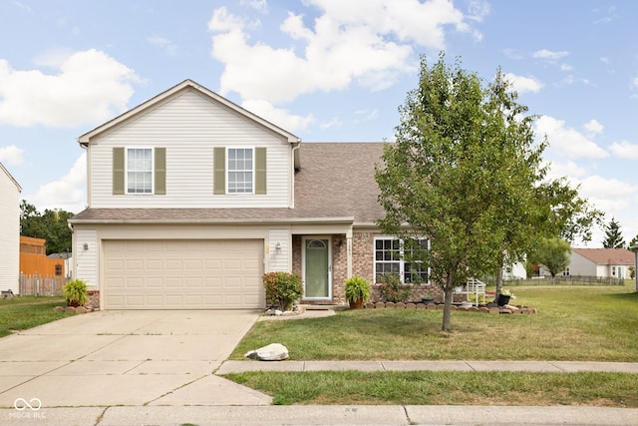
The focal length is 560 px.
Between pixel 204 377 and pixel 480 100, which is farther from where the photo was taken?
pixel 480 100

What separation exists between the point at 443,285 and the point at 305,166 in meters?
10.3

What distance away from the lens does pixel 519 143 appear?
14422 millimetres

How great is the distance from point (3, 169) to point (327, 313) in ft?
71.8

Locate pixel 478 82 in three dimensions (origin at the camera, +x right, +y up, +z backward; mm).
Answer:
(3821, 3139, -13516)

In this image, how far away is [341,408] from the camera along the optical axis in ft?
22.7

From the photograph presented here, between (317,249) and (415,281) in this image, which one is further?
(317,249)

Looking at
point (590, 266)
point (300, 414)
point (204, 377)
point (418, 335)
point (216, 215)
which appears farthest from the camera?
point (590, 266)

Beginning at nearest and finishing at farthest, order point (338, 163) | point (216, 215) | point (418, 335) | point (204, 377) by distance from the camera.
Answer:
point (204, 377), point (418, 335), point (216, 215), point (338, 163)

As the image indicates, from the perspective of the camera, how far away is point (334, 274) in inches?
749

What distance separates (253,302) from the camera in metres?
18.2

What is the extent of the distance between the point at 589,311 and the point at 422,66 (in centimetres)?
1064

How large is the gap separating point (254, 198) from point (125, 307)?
5.48 metres

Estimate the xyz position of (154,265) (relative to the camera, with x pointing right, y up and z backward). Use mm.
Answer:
(-5368, -1719, -18297)

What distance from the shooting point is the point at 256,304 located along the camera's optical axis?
18.3 metres

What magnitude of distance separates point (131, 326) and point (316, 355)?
6335 millimetres

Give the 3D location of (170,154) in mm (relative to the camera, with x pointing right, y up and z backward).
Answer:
(-4977, 1977, -18906)

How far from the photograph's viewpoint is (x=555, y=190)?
21422 mm

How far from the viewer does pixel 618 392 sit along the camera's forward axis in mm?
7844

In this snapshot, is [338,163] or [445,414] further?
[338,163]

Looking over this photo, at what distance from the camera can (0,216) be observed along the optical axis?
2936 cm

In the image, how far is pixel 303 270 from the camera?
1911 centimetres

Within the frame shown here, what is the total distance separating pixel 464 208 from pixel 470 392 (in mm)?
5678
